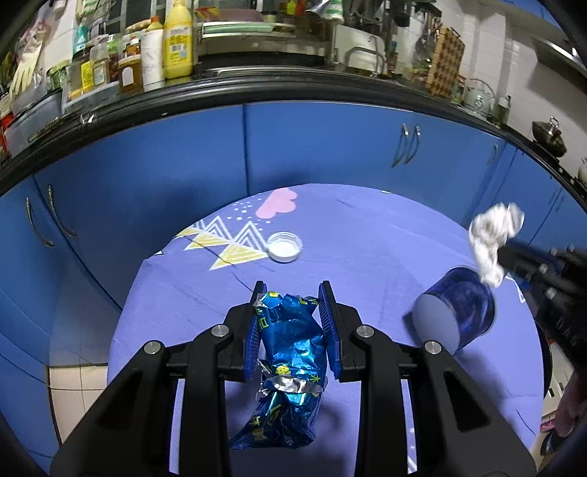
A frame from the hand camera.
Of the two, the crumpled blue foil wrapper and the blue can, the one nearest the camera is the crumpled blue foil wrapper.
In camera coordinates, the purple cloth has a depth of 12.0 in.
The distance between the lens and the cluttered counter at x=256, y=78 is 10.6 in.
The small white lid is approximately 1.7 in in width.
